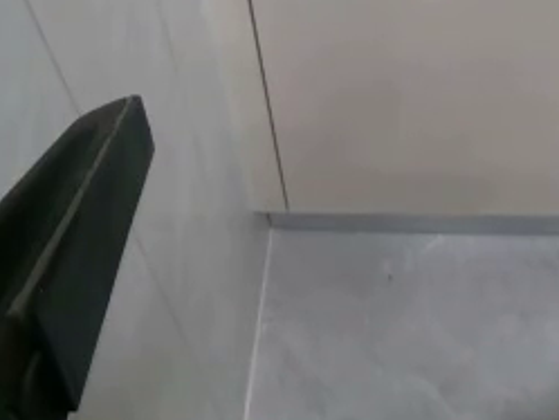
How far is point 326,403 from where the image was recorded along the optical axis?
72.9 cm

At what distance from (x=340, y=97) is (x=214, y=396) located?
0.26m

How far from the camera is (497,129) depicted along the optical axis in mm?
617

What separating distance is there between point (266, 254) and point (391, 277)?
0.14 metres

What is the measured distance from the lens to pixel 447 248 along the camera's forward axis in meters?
0.81

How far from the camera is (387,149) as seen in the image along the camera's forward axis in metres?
0.65

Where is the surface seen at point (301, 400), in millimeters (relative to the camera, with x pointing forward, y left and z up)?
(733, -24, -185)

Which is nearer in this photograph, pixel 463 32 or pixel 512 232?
pixel 463 32

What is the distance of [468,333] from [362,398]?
12.8 centimetres

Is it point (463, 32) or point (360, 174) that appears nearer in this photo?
point (463, 32)

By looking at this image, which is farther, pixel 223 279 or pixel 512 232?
pixel 512 232

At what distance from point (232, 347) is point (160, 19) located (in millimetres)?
328

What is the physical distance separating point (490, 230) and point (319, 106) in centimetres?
30.1

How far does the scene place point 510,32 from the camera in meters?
0.53

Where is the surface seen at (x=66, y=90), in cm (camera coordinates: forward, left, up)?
(32.5, 9.1, 5.2)

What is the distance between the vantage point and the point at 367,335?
76.1cm

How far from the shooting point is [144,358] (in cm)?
45.0

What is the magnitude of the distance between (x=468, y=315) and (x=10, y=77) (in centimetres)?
58.8

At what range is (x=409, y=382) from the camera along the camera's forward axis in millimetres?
731

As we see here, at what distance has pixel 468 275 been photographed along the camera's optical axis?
787mm

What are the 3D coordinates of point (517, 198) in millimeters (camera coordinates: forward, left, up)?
(694, -233, 11)
